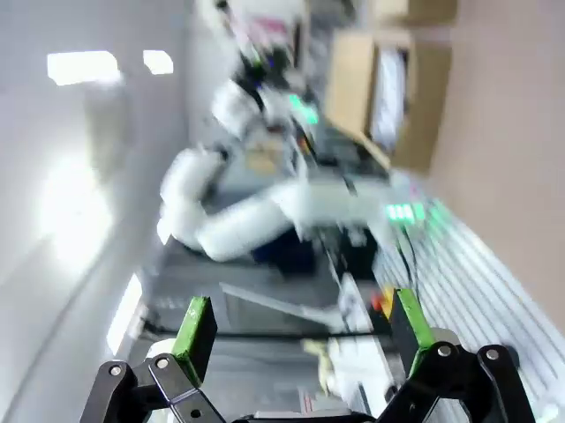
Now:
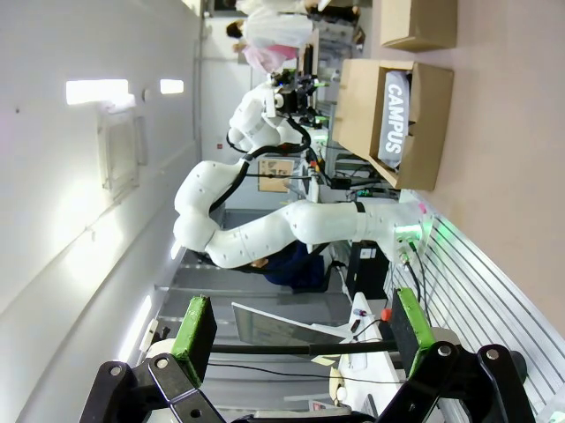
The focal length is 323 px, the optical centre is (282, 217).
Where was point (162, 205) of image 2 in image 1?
[150, 186]
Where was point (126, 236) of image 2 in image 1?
[114, 219]
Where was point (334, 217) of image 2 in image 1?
[324, 199]
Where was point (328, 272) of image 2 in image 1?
[318, 254]
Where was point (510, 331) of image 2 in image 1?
[504, 323]
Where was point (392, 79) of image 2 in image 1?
[386, 54]
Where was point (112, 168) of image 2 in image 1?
[99, 148]
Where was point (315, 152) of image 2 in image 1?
[304, 130]
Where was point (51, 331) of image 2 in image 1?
[39, 317]
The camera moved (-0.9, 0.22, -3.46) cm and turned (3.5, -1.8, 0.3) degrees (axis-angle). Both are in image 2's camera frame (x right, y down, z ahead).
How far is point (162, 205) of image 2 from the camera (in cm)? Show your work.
Match in image 1: (150, 186)
Lens distortion: too large to triangulate
Depth ≈ 377.8 cm
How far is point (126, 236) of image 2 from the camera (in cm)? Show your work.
Match in image 1: (114, 219)
Lens distortion: too large to triangulate
Depth ≈ 286.4 cm
